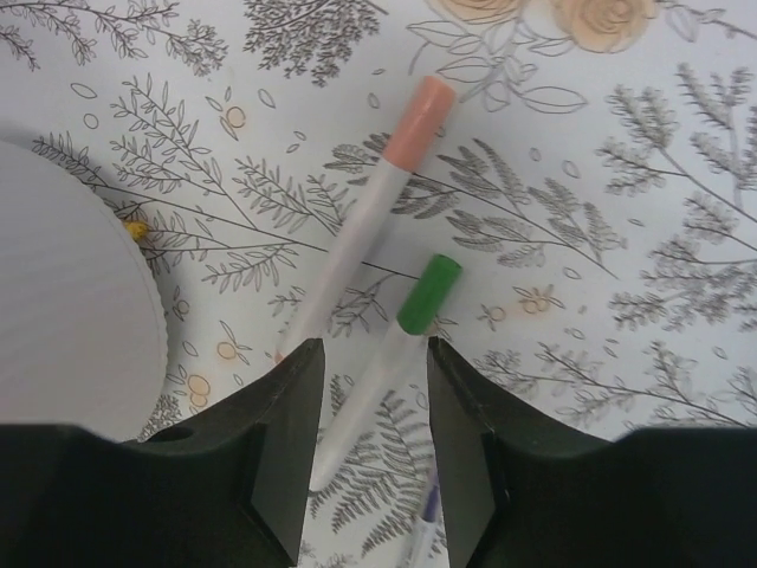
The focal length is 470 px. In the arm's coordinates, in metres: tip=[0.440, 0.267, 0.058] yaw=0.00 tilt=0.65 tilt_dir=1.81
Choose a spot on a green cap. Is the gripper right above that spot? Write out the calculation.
Green cap: pixel (429, 292)
Spot straight below the gripper: (392, 315)
Error right in the picture ≈ 0.015 m
Error up in the picture ≈ 0.012 m
Picture right, in the arm's axes = (cos(yaw), sin(yaw)) = (cos(0.00), sin(0.00)) = (1.000, 0.000)
Picture up, in the arm's axes = (-sin(yaw), cos(yaw)) = (0.000, 1.000)
Move = error right × picture right + error up × picture up = 0.015 × (1.000, 0.000) + 0.012 × (0.000, 1.000) = (0.015, 0.012) m
Goal = tip + move = (0.440, 0.267) + (0.015, 0.012) = (0.455, 0.279) m
Distance to move = √(0.015² + 0.012²) = 0.019 m
Lined up (within 0.02 m)? 0.019 < 0.02, so yes
